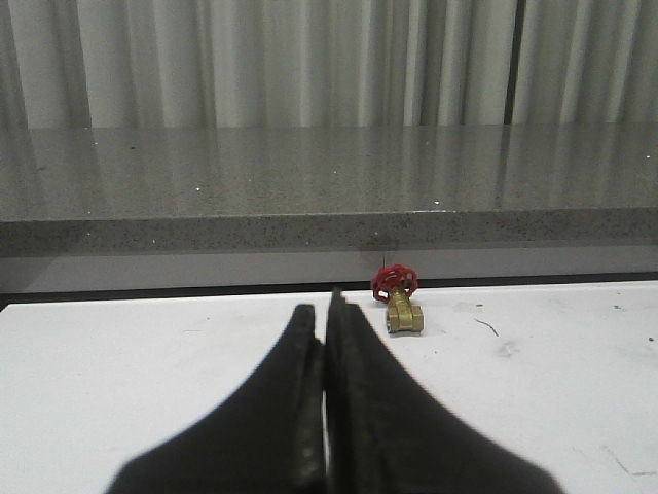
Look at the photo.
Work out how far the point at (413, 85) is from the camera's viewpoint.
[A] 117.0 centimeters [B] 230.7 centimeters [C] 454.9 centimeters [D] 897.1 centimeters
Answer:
[A]
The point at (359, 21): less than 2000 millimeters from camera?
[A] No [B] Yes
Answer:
[B]
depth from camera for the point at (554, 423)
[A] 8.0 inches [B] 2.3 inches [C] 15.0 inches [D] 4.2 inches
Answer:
[C]
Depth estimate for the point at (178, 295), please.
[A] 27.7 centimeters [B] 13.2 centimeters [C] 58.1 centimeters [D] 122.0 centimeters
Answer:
[C]
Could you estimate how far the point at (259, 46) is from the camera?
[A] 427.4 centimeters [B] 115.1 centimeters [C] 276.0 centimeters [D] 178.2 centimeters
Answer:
[B]
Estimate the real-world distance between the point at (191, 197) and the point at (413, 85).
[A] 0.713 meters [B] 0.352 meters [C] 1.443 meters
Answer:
[A]
